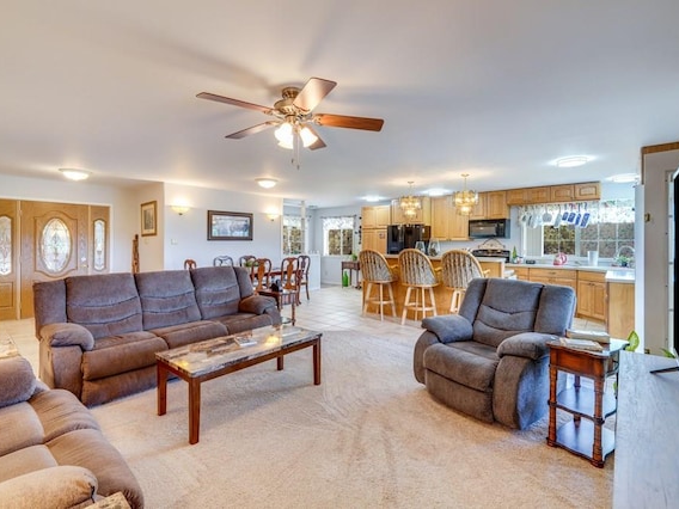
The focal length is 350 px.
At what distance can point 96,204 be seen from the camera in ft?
21.7

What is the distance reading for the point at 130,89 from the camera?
95.7 inches

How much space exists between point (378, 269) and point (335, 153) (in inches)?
81.7

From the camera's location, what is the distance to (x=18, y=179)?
5.77 metres

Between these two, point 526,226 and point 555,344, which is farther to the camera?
point 526,226

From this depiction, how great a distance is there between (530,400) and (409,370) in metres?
1.28

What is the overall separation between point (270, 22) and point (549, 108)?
2199 mm

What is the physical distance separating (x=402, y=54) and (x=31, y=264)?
692 cm

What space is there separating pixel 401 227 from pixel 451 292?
298 cm

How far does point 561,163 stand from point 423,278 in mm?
2302

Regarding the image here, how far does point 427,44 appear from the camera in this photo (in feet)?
5.99

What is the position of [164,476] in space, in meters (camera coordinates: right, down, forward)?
(-0.94, 1.20, 1.90)

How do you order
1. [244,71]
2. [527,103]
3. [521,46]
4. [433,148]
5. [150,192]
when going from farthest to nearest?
[150,192]
[433,148]
[527,103]
[244,71]
[521,46]

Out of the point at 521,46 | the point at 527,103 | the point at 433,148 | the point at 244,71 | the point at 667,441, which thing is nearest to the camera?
the point at 667,441

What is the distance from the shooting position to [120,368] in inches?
109

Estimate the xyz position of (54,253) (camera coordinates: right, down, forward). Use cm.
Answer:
(-494, -1, 618)

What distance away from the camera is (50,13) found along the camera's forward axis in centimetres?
165

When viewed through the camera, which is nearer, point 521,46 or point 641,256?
point 521,46

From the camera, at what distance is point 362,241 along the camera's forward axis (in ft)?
29.2

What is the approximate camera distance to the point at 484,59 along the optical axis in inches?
77.1

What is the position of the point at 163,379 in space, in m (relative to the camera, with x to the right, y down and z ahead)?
(-1.26, 0.90, 2.53)

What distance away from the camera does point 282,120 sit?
2566 mm

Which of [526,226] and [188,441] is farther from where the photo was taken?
[526,226]
